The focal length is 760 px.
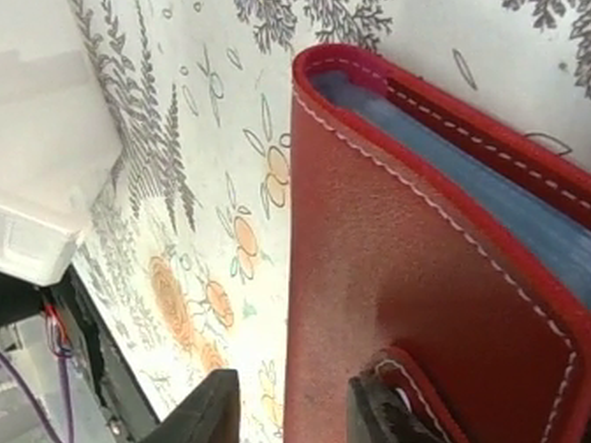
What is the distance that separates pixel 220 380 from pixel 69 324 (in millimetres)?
377

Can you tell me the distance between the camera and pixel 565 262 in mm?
98

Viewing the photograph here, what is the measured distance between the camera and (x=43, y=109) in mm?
272

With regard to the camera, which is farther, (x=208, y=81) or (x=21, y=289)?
(x=21, y=289)

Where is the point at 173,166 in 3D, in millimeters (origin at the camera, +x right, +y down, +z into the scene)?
(-39, -17, 246)

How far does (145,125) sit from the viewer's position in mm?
257

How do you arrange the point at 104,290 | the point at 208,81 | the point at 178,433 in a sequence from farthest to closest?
1. the point at 104,290
2. the point at 208,81
3. the point at 178,433

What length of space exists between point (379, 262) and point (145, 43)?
0.453ft

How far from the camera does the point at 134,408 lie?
431 millimetres

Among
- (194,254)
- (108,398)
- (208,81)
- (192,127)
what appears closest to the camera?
(208,81)

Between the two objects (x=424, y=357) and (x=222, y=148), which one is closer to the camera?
(x=424, y=357)

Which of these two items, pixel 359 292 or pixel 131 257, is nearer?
pixel 359 292

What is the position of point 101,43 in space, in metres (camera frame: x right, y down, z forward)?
(-0.068, -0.062, 0.272)

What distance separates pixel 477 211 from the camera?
103 mm

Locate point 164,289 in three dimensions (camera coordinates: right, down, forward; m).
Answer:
(-0.052, 0.027, 0.300)

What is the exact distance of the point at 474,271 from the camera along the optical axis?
10.2 centimetres

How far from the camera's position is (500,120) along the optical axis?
113 millimetres

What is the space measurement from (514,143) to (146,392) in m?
0.322

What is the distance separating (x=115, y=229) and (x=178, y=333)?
6.3cm

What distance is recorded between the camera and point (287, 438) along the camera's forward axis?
0.177 meters

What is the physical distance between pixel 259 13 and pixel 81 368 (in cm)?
40.5

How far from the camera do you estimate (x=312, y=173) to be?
134 millimetres

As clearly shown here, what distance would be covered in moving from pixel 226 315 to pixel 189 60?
3.26 inches
